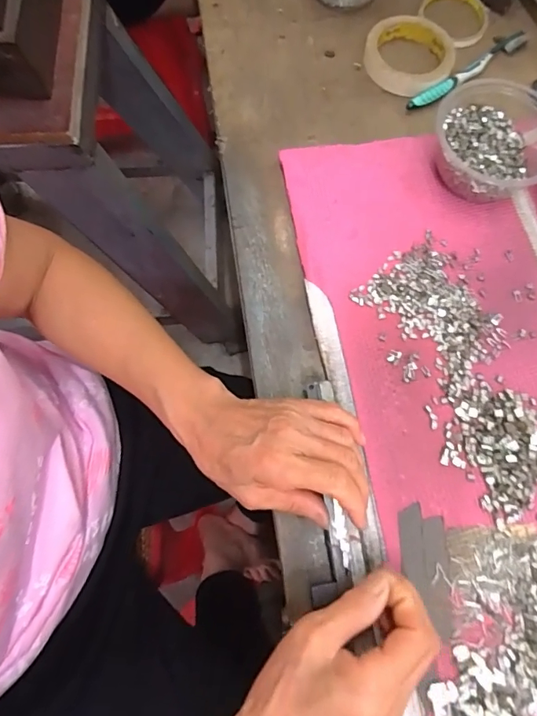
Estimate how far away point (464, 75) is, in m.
0.490
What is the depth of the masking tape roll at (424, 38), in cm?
49.6
